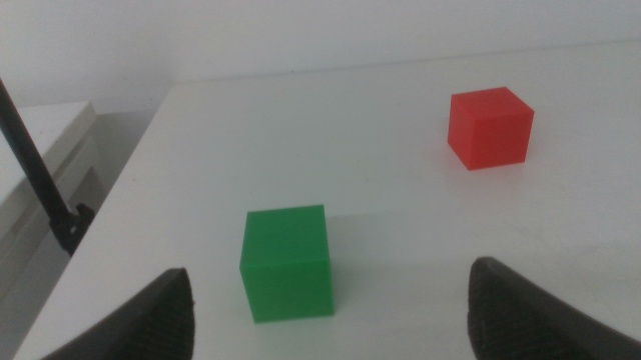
If you stood behind the lens, would the green cube at 285,274 be on your right compared to the red cube at 491,115?
=> no
Starting at the green cube at 285,274 and applying the offset to the red cube at 491,115 twice, on which side of the red cube at 491,115 do you land, right or left?
=> right
